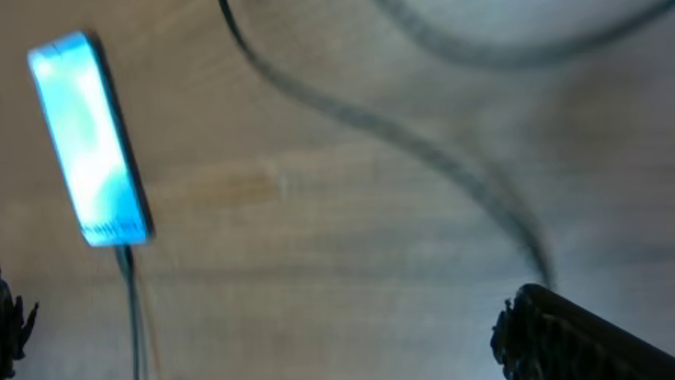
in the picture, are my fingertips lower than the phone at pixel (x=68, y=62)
Yes.
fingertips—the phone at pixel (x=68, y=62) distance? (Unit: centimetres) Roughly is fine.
32 cm, roughly.
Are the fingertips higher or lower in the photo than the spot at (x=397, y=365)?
In the photo, the fingertips appear higher than the spot at (x=397, y=365).
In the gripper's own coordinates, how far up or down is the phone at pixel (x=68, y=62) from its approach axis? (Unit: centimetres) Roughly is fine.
It's 4 cm down in the gripper's frame.
